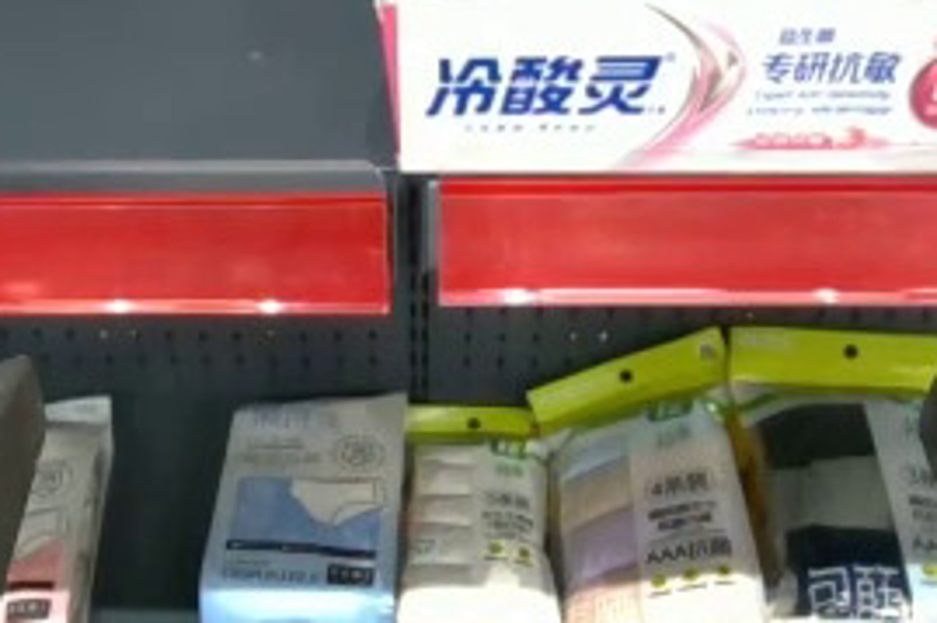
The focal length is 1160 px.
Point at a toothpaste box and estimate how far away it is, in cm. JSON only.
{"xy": [799, 46], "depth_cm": 32.2}
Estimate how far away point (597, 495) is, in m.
0.742
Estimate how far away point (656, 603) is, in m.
0.668
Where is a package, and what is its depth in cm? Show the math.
Pixel: (297, 569)
Opposite edges: (213, 521), (394, 529)
Span in the image = sqrt((394 - 213)^2 + (529 - 521)^2) = 181 px
Physical span: about 11.4 cm
Depth = focal length * physical span / span in the image = 1160 * 11.4 / 181 = 73.1 cm
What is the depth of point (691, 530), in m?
0.690
